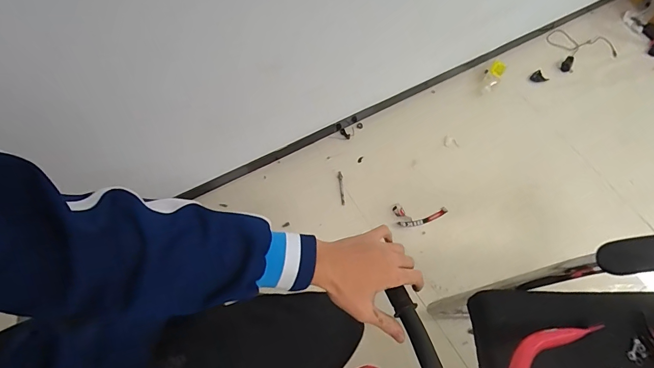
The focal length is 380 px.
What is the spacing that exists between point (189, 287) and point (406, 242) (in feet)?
2.723

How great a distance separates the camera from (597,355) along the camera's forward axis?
0.565 m

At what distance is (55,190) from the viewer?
1.042ft

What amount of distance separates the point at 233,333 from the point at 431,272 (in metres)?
0.698

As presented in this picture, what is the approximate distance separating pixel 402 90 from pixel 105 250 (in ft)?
3.674

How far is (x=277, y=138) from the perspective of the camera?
1.081m

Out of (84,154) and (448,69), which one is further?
(448,69)

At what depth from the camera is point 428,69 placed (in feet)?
4.116

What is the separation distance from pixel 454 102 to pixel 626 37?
2.988ft

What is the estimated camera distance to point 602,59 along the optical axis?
5.043ft

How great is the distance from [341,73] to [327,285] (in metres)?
0.665

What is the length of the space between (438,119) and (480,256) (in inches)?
19.73

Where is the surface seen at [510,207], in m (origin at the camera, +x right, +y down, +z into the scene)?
(0.579, 0.074, 1.166)

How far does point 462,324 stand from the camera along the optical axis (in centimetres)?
100.1

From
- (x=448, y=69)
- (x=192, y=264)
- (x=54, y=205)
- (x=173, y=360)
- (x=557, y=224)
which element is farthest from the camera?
(x=448, y=69)

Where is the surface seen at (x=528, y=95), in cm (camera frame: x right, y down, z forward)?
(76.6, -33.8, 140.7)

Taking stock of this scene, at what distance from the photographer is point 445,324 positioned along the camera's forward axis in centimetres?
101.4

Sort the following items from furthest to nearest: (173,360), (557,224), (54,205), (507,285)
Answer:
(557,224)
(507,285)
(173,360)
(54,205)

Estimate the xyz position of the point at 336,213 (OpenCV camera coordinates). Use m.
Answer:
(0.030, 0.088, 1.137)

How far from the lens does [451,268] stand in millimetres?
1091

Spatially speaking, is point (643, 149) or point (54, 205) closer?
point (54, 205)

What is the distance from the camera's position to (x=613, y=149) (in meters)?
1.377
